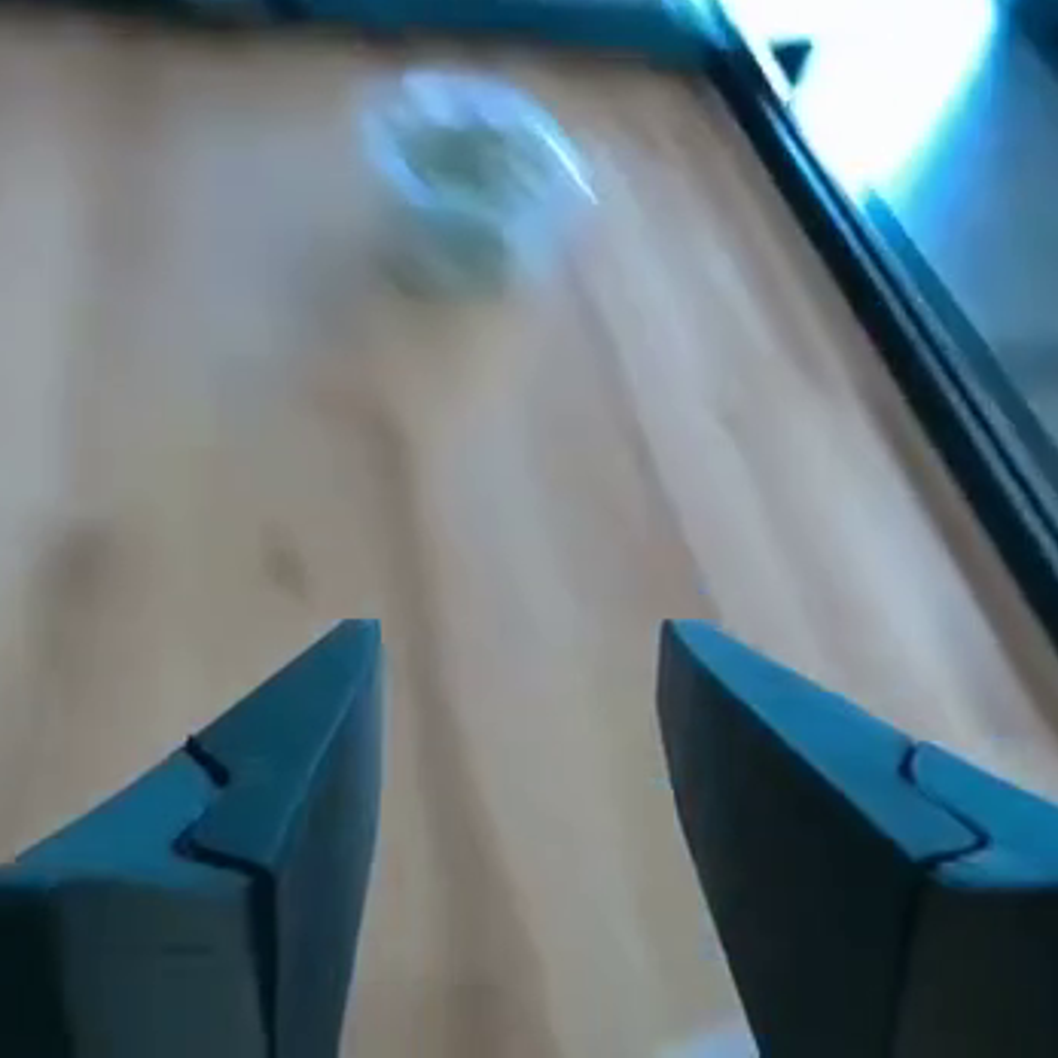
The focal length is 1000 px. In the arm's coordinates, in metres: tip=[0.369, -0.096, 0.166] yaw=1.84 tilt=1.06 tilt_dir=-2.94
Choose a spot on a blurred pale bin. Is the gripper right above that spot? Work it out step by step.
Blurred pale bin: at (471, 147)
Going straight down, the gripper lands at: (396, 1036)
Gap right in the picture ≈ 0.013 m
Gap up in the picture ≈ 0.301 m
Picture right, in the arm's axes = (cos(yaw), sin(yaw)) = (cos(1.84), sin(1.84)) = (-0.266, 0.964)
Picture up, in the arm's axes = (-sin(yaw), cos(yaw)) = (-0.964, -0.266)
Move = gap right · picture right + gap up · picture up = 0.013 · (-0.266, 0.964) + 0.301 · (-0.964, -0.266) = (-0.294, -0.068) m
New position = tip + move = (0.369, -0.096) + (-0.294, -0.068) = (0.075, -0.164) m
Length of the move = √((-0.294)² + (-0.068)²) = 0.302 m
Lined up (within 0.02 m)? 0.302 ≥ 0.02, so no
